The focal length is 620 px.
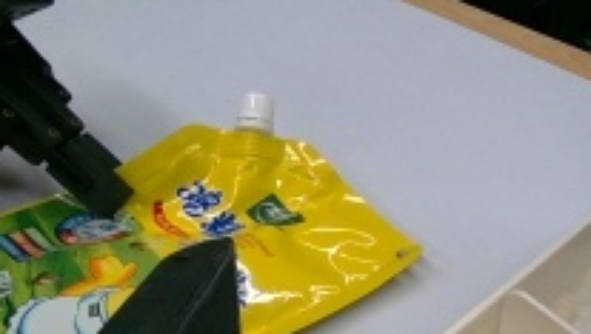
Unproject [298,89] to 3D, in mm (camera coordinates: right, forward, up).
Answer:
(4, 455, 54)

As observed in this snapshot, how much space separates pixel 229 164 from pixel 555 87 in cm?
24.4

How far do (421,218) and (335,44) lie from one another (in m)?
0.21

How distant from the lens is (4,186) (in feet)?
1.26

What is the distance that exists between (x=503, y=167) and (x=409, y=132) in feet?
0.22

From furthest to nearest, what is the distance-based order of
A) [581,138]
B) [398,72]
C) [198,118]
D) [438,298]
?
1. [398,72]
2. [198,118]
3. [581,138]
4. [438,298]

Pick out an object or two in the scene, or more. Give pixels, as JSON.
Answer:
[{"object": "yellow spouted pouch", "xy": [244, 235]}]

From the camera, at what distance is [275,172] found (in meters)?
0.36

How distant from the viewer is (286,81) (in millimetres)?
466

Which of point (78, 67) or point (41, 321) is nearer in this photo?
point (41, 321)

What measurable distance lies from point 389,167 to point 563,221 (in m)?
0.11

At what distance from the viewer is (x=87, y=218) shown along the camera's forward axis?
0.33 metres

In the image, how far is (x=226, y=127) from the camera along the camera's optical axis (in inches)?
16.62

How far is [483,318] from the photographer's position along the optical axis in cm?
21.7

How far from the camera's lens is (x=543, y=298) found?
0.25 meters

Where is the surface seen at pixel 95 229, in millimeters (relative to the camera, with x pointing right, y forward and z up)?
(-98, 321, -32)

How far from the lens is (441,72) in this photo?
46.5 cm

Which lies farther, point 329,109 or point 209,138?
point 329,109
